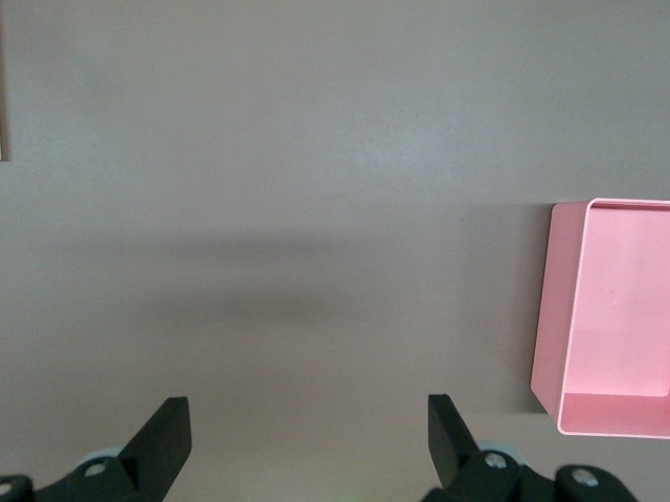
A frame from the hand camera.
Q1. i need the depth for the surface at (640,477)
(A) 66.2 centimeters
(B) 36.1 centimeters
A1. (A)

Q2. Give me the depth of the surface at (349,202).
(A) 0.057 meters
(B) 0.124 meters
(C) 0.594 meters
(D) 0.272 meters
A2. (C)

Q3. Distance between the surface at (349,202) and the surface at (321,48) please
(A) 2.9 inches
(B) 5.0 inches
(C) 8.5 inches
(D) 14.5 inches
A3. (C)

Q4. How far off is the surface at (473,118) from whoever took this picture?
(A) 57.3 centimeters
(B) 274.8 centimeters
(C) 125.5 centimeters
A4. (A)

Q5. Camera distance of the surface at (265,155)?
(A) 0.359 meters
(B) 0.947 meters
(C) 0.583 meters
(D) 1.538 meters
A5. (C)

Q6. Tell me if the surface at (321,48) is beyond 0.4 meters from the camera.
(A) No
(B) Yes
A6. (B)

